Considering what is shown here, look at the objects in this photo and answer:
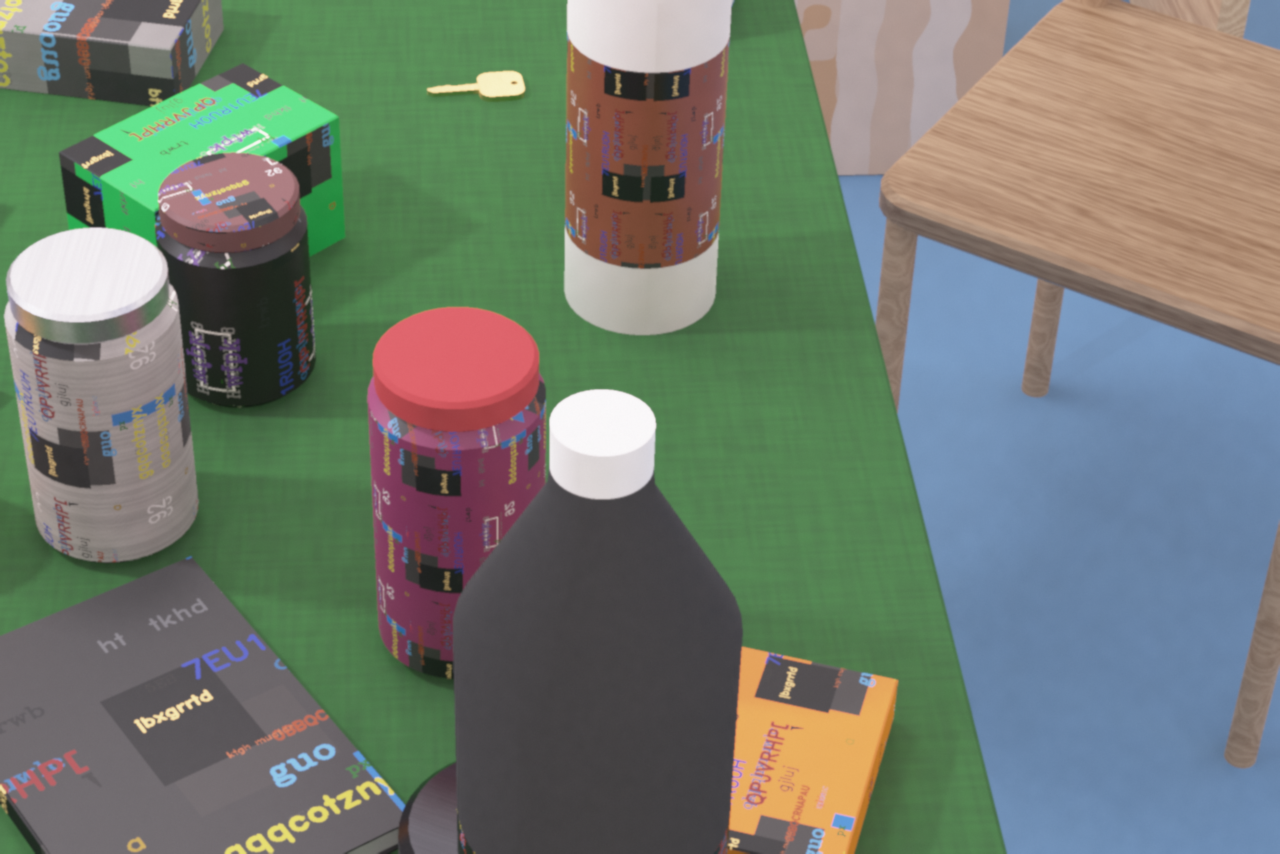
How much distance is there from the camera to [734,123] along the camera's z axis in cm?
145.4

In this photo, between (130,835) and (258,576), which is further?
(258,576)

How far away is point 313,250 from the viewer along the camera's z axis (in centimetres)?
134.3

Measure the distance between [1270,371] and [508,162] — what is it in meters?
1.553

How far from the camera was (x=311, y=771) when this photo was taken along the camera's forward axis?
41.33 inches

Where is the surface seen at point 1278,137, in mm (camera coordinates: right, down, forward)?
(552, -250, 2283)

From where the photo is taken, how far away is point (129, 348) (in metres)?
1.089

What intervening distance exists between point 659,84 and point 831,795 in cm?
35.6

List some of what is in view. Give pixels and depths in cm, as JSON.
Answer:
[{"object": "bottle", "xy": [596, 661], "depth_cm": 76.3}, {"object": "key", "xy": [488, 87], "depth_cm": 146.9}]

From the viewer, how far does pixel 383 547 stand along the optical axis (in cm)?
107.9

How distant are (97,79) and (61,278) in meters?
0.378

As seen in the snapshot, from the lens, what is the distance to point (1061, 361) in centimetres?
278.6

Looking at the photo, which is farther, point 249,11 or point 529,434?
point 249,11

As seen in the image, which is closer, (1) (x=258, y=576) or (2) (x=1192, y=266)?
(1) (x=258, y=576)

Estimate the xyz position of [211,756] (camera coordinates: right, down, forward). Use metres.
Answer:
(-0.171, 0.131, 1.055)

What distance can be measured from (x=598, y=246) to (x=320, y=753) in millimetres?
326

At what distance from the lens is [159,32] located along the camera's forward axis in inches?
56.58

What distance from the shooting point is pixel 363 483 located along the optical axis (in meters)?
1.208
